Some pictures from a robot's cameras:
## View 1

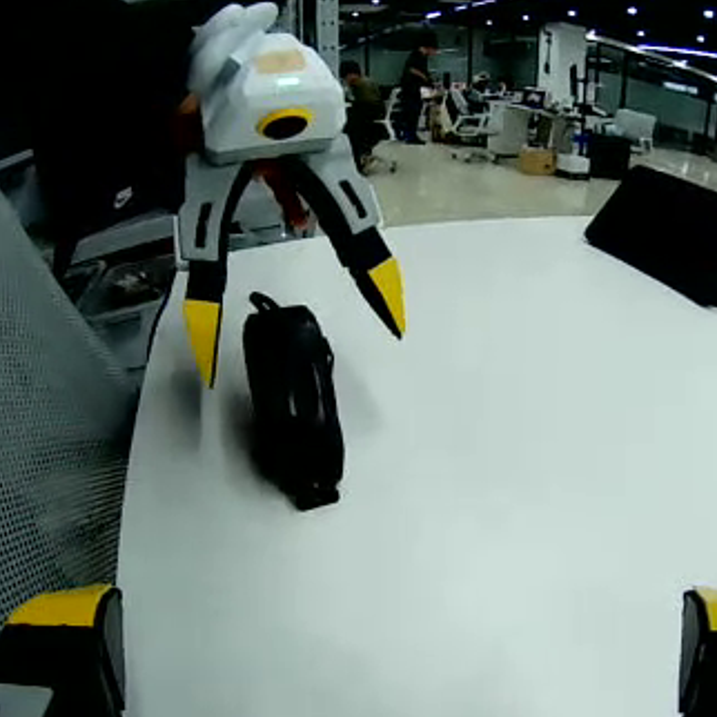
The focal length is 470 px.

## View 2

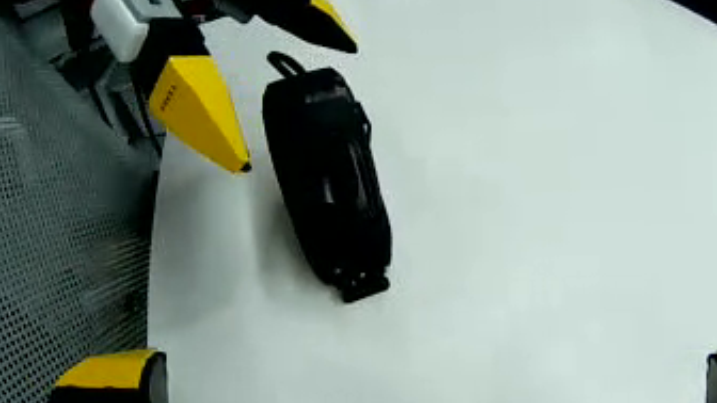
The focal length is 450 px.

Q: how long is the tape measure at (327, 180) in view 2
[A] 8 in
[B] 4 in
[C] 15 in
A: B
